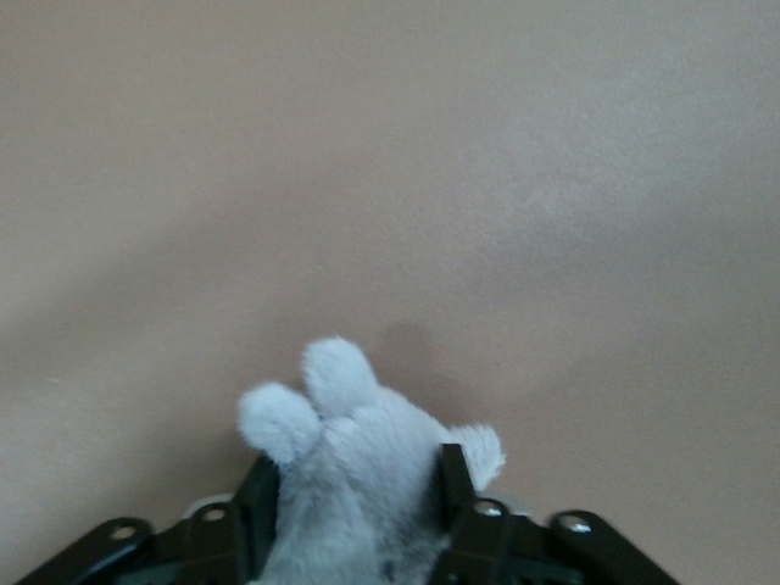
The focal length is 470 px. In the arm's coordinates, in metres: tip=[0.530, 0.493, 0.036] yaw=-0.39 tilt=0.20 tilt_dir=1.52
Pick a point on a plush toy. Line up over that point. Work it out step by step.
Plush toy: at (354, 447)
Spot straight below the gripper: (361, 466)
Offset right in the picture ≈ -0.002 m
Offset up in the picture ≈ 0.009 m
Picture right, in the arm's axes = (cos(yaw), sin(yaw)) = (cos(-0.39), sin(-0.39)) = (0.925, -0.380)
Picture up, in the arm's axes = (-sin(yaw), cos(yaw)) = (0.380, 0.925)
Move = offset right * picture right + offset up * picture up = -0.002 * (0.925, -0.380) + 0.009 * (0.380, 0.925) = (0.002, 0.009) m
Target = tip + move = (0.530, 0.493) + (0.002, 0.009) = (0.532, 0.502) m
Distance to move = sqrt(0.002^2 + 0.009^2) = 0.009 m
Lined up already (within 0.02 m)? 0.009 < 0.02, so yes
